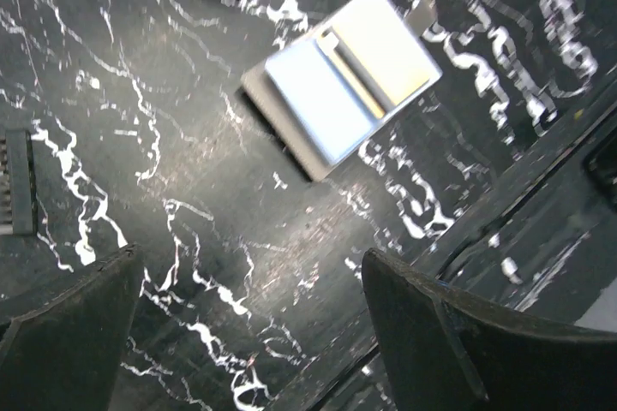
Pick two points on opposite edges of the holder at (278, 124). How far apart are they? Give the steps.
Physical size ≈ 9.8 cm
Edge pixels: (320, 23), (391, 117)
Size in the image = √((391 − 320)² + (117 − 23)²) = 118 px
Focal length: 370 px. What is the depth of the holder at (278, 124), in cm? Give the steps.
Distance = focal length × physical size / size in the image = 370 × 9.8 / 118 = 30.7 cm
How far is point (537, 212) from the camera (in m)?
0.354
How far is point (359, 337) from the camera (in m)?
0.314
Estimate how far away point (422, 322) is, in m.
0.096
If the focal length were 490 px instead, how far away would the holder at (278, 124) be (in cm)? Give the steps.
Distance = focal length × physical size / size in the image = 490 × 9.8 / 118 = 40.7 cm
